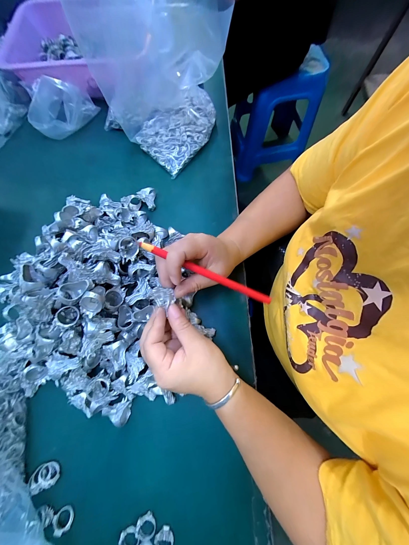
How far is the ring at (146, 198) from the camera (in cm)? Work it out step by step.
Edges: (149, 187), (149, 209)
Real size across the line of sight ≈ 4.0 cm
Apparent size = 209 - 187 = 22 px
Focal length ≈ 200 px
Distance = focal length · real size / apparent size = 200 · 4.0 / 22 = 36.4 cm
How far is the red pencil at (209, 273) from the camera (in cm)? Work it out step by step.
Edges: (138, 243), (270, 301)
Real size across the line of sight ≈ 16.9 cm
Apparent size = √((270 - 138)² + (301 - 243)²) = 144 px
Distance = focal length · real size / apparent size = 200 · 16.9 / 144 = 23.5 cm
